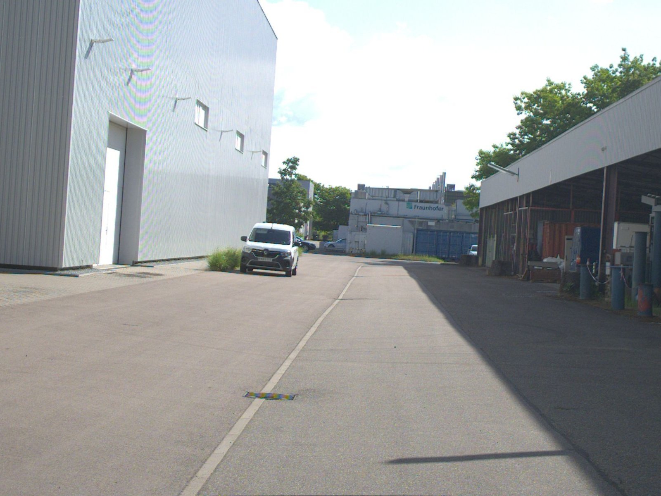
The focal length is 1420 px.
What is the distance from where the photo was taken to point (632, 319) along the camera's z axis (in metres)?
30.9

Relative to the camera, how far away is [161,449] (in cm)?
1012

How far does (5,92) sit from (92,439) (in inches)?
1032

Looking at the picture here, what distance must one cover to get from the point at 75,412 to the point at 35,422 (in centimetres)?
80

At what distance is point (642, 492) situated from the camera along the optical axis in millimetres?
8668

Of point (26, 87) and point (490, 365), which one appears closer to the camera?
point (490, 365)

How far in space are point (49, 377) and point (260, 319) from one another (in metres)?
11.0

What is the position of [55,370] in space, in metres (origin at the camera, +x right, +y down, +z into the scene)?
(-2.75, 1.21, 14.13)

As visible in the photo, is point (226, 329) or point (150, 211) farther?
point (150, 211)

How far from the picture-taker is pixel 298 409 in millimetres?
12788

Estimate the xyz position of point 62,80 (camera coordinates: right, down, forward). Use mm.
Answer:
(-6639, -4126, 35060)

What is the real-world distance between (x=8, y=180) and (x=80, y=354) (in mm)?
20296

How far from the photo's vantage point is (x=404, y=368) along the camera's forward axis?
665 inches

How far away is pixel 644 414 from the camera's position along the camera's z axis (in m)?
13.0

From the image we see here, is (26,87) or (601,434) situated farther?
(26,87)

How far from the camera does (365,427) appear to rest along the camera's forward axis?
11599 millimetres

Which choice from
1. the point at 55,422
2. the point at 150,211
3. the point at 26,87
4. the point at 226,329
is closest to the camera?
the point at 55,422

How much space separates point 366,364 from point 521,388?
305cm

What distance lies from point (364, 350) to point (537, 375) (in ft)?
11.8

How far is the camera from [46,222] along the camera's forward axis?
115 feet

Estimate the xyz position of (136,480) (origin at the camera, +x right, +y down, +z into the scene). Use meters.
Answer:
(-1.19, 1.42, 8.71)

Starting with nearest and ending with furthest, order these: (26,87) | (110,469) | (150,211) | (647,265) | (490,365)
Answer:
1. (110,469)
2. (490,365)
3. (26,87)
4. (647,265)
5. (150,211)

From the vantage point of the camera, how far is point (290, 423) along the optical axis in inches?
464
